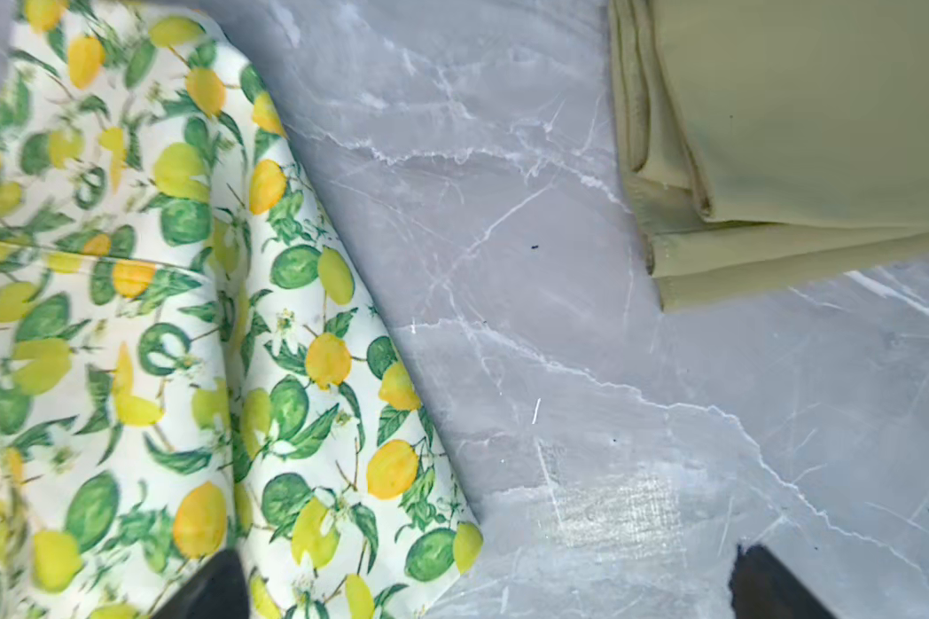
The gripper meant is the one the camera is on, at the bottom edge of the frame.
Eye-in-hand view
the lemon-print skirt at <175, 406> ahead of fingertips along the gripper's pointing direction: 11.1 centimeters.
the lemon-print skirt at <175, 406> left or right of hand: Left.
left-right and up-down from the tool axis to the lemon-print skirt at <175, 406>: Left by 12.0 centimeters, then down by 6.4 centimeters.
